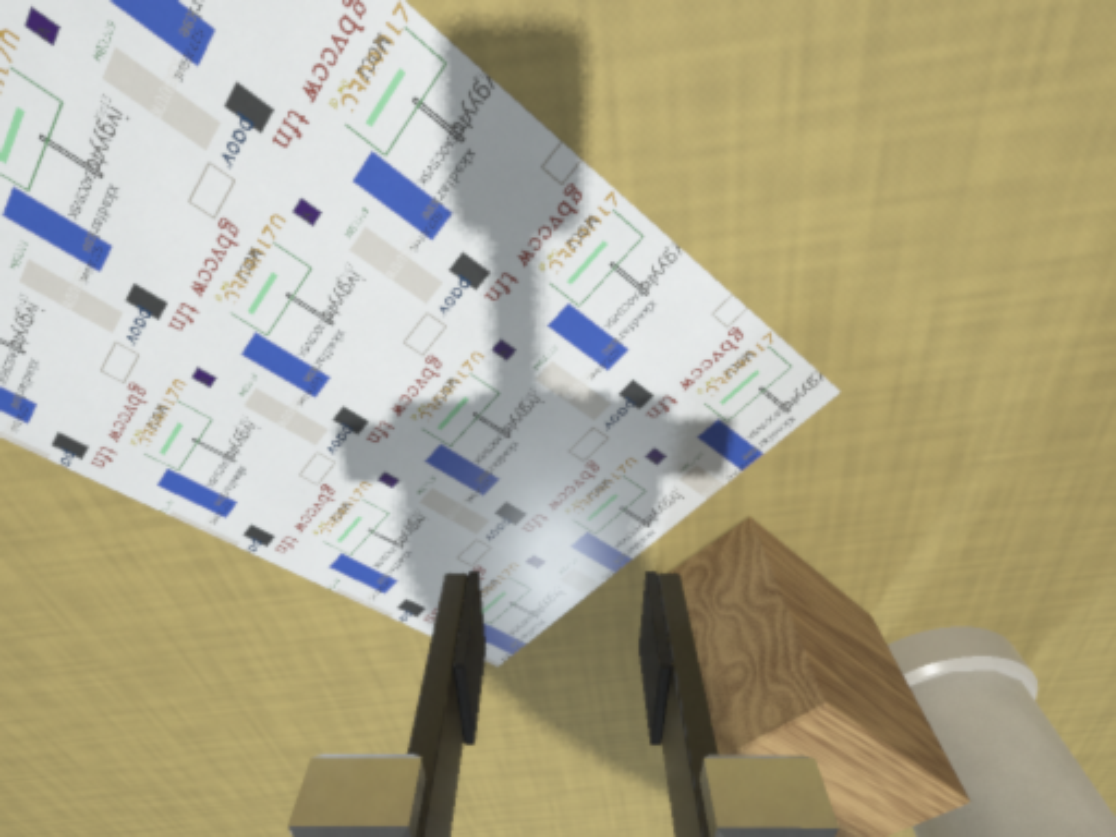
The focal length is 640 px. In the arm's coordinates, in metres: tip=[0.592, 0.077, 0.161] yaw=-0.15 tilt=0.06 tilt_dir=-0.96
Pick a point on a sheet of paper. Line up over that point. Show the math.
Sheet of paper: pixel (356, 306)
Going straight down, the gripper lands at: (548, 335)
Error right in the picture ≈ -0.063 m
Error up in the picture ≈ 0.012 m
Picture right, in the arm's axes = (cos(yaw), sin(yaw)) = (cos(-0.15), sin(-0.15)) = (0.989, -0.149)
Picture up, in the arm's axes = (-sin(yaw), cos(yaw)) = (0.149, 0.989)
Move = error right × picture right + error up × picture up = -0.063 × (0.989, -0.149) + 0.012 × (0.149, 0.989) = (-0.061, 0.021) m
Target = tip + move = (0.592, 0.077) + (-0.061, 0.021) = (0.531, 0.098) m
Length of the move = √((-0.061)² + 0.021²) = 0.065 m
Already lined up (within 0.02 m)? 0.065 ≥ 0.02, so no
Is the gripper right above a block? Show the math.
Block: pixel (811, 683)
Going straight down, the gripper lands at: (548, 335)
Error right in the picture ≈ 0.082 m
Error up in the picture ≈ -0.089 m
Picture right, in the arm's axes = (cos(yaw), sin(yaw)) = (cos(-0.15), sin(-0.15)) = (0.989, -0.149)
Picture up, in the arm's axes = (-sin(yaw), cos(yaw)) = (0.149, 0.989)
Move = error right × picture right + error up × picture up = 0.082 × (0.989, -0.149) + (-0.089) × (0.149, 0.989) = (0.068, -0.100) m
Target = tip + move = (0.592, 0.077) + (0.068, -0.100) = (0.660, -0.023) m
Length of the move = √(0.068² + (-0.100)²) = 0.121 m
Lined up (within 0.02 m)? 0.121 ≥ 0.02, so no
